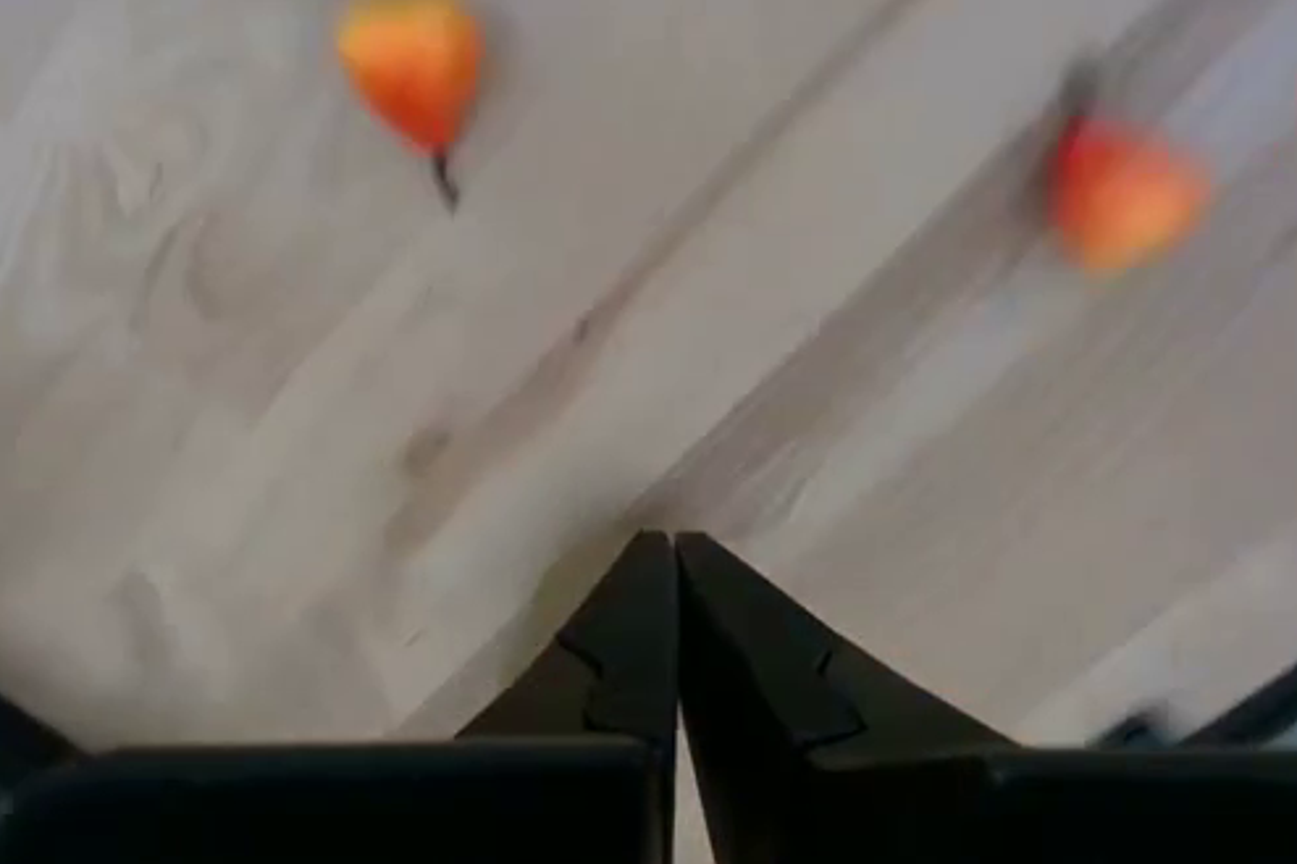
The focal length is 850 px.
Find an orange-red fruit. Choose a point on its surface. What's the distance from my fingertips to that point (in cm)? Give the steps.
Where the fingertips would meet: pixel (665, 561), depth: about 11.0 cm
Orange-red fruit: pixel (1132, 193), depth: about 19.4 cm
Forward = object depth - fingertip depth = 19.4 - 11.0 = 8.4 cm
Right of the fingertips: about 11.6 cm
Down from the fingertips: about -7.0 cm
Distance = sqrt(forward^2 + right^2 + down^2) = sqrt(8.4^2 + 11.6^2 + (-7.0)^2) = 15.9 cm
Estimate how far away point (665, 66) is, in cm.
21.2
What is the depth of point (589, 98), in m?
0.215
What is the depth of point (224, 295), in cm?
23.2
